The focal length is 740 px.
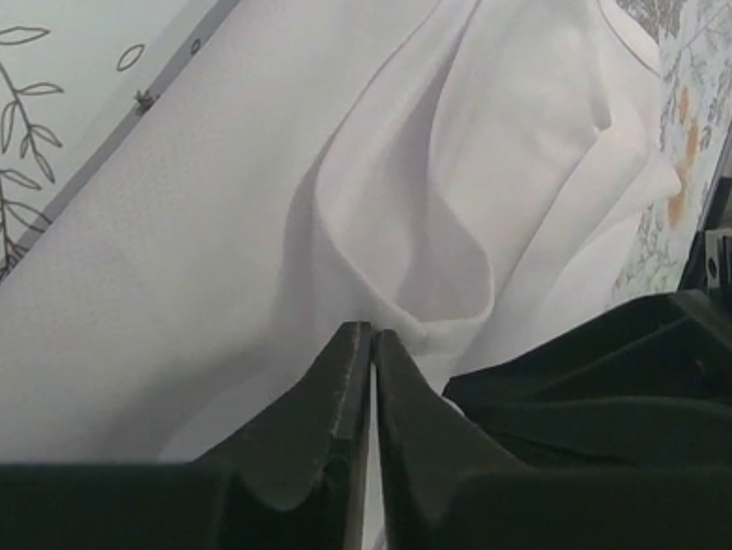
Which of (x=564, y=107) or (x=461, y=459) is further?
(x=564, y=107)

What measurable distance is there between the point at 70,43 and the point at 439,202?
10.5 centimetres

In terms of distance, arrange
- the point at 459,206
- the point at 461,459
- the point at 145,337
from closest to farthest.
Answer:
the point at 461,459
the point at 145,337
the point at 459,206

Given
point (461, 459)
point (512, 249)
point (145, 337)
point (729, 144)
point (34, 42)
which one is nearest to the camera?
point (461, 459)

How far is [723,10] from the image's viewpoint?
0.477 meters

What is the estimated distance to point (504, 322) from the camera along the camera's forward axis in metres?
0.239

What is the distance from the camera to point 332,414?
95 millimetres

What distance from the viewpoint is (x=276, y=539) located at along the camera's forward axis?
1.71 inches

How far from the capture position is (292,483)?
0.237 ft

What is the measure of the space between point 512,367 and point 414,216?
58 millimetres

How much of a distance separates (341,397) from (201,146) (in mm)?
64

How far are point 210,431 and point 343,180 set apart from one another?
0.064m

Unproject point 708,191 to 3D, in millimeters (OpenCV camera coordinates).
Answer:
(247, -60, 522)

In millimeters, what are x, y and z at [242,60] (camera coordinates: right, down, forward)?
(-24, -42, 144)

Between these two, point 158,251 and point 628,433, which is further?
point 628,433

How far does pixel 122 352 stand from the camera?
13.6 cm

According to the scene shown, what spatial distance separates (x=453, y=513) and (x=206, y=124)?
0.121 metres

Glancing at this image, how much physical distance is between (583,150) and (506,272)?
5.4 cm

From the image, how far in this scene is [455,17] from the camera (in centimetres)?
19.2

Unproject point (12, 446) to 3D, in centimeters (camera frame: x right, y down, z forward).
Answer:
(-5.7, 2.8, 11.9)

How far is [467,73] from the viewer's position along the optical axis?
0.199 m

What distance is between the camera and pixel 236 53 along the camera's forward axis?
0.467ft
